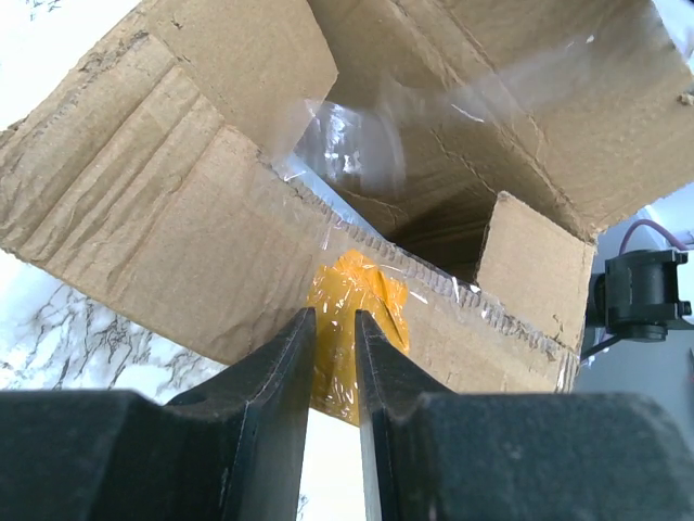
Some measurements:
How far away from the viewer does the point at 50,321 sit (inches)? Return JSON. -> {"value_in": 9.8}
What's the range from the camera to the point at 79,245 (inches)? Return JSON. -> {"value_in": 4.3}
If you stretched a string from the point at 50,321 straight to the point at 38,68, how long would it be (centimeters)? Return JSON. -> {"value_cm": 15.7}
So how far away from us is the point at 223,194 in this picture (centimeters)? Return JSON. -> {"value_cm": 13.4}
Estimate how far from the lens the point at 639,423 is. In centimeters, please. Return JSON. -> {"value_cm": 3.2}
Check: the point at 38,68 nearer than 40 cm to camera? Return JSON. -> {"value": true}
